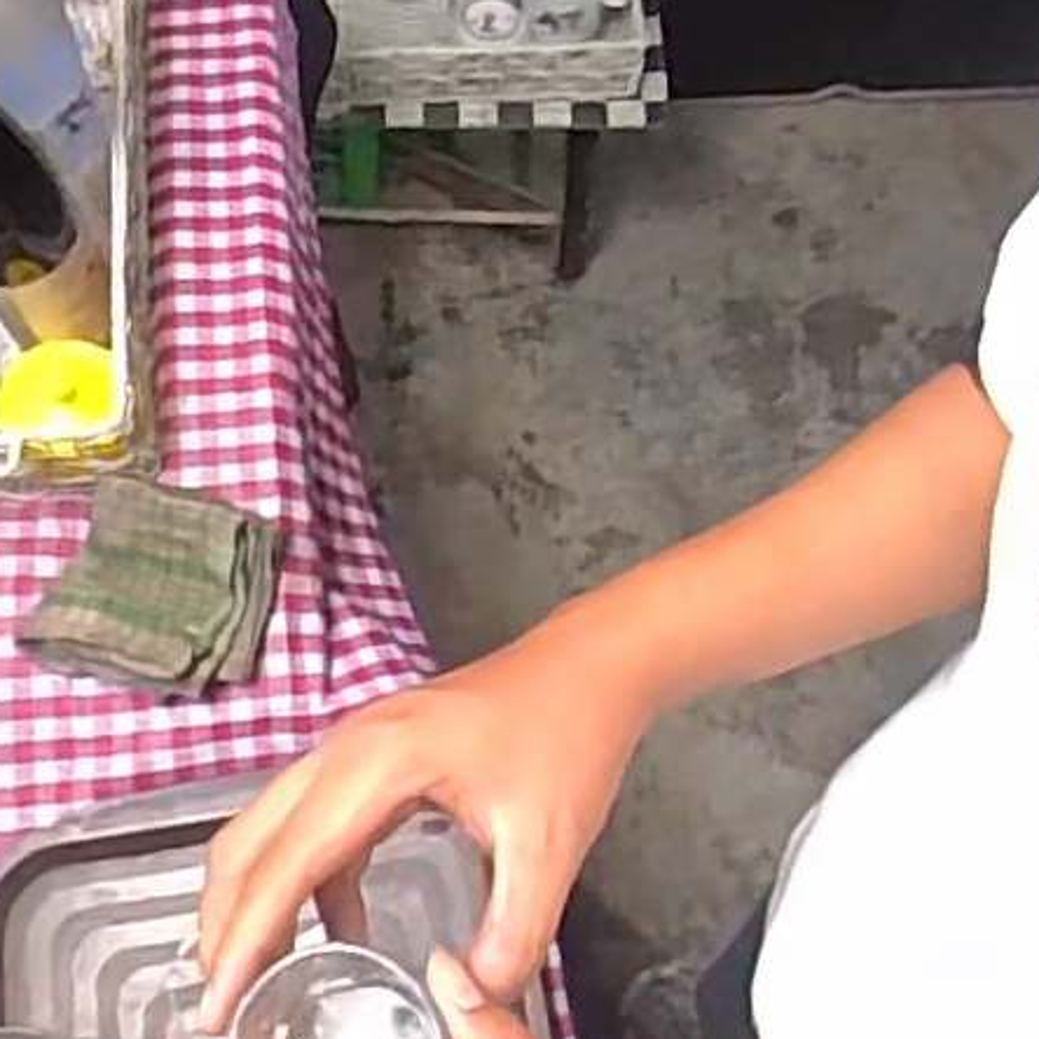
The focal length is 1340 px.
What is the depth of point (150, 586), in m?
0.755
